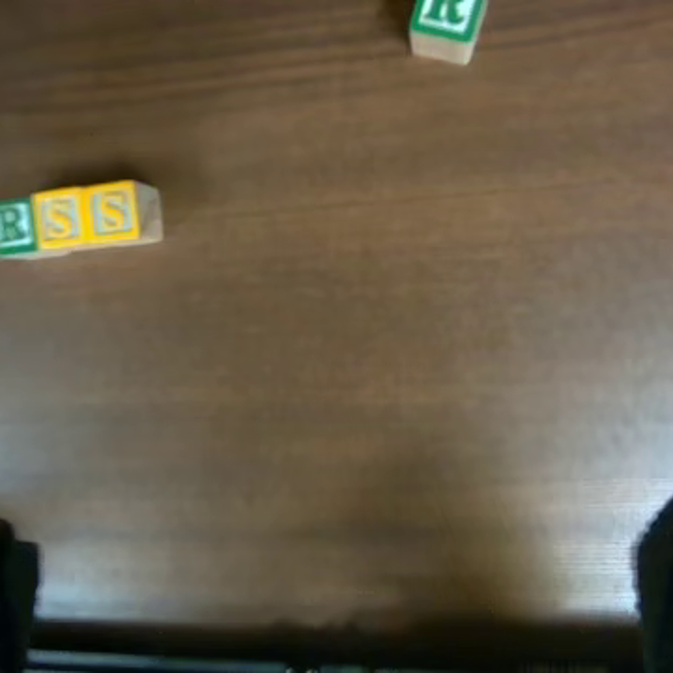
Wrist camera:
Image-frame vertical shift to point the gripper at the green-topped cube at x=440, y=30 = up
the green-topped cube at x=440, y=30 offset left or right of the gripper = 6 cm right
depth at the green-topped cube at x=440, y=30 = 28 cm
